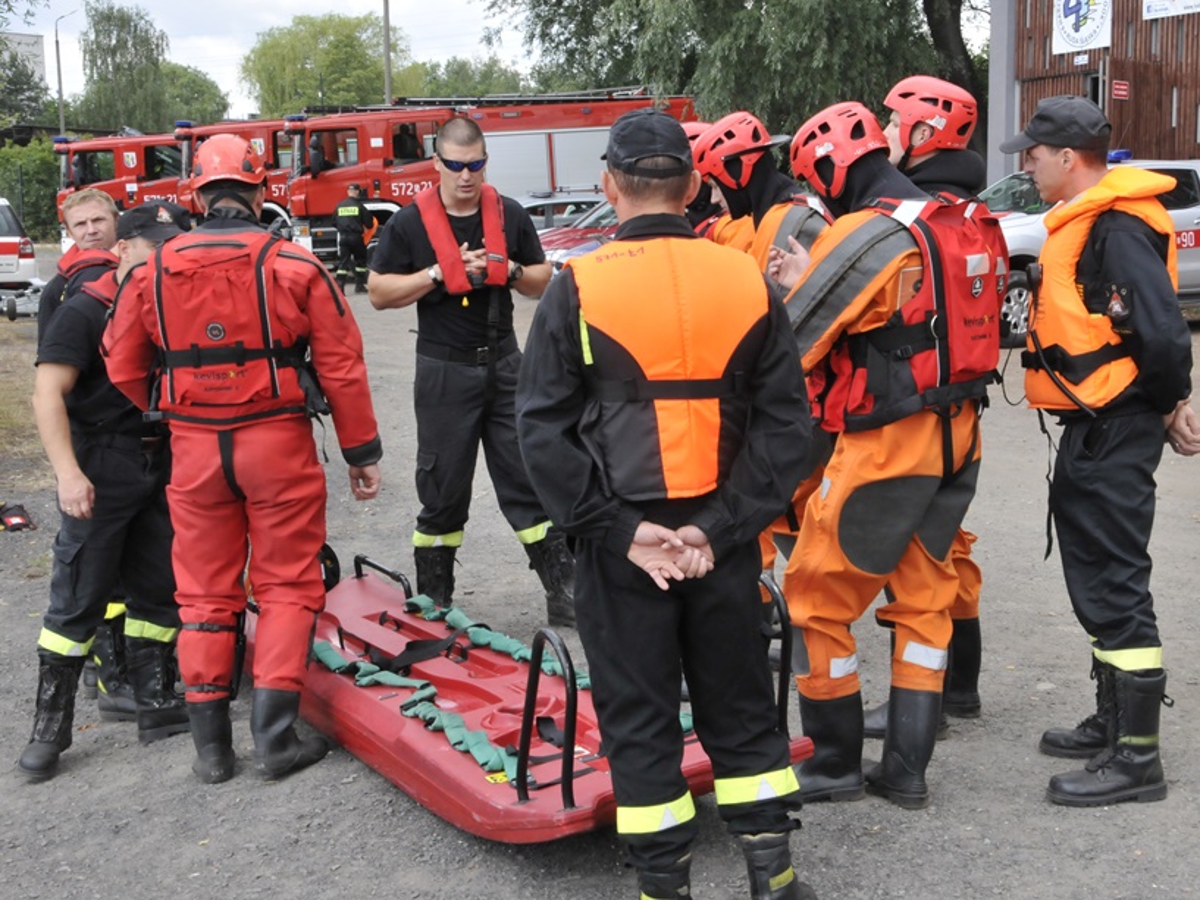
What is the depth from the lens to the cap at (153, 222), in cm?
590.0
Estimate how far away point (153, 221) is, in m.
5.83
